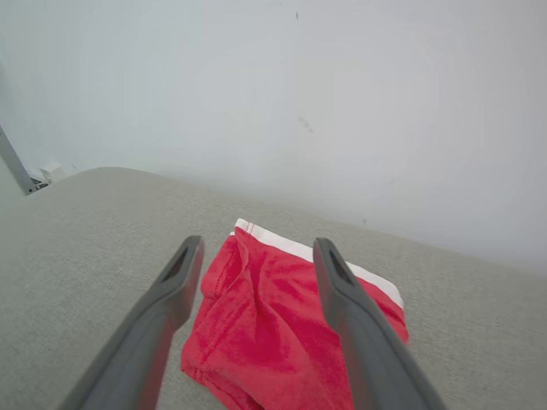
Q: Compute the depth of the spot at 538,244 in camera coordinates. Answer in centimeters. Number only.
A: 41.9
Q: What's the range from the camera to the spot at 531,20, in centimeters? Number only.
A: 30.4
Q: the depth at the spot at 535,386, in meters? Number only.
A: 0.207
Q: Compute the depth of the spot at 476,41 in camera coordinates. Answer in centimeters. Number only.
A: 33.4
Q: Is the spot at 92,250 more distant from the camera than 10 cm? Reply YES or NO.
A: YES
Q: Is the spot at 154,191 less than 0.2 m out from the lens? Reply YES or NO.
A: NO
